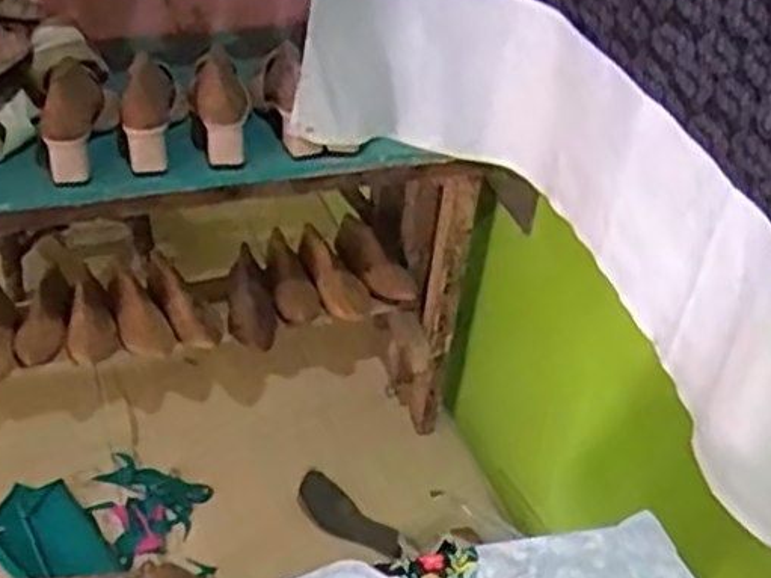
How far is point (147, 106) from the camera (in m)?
1.270
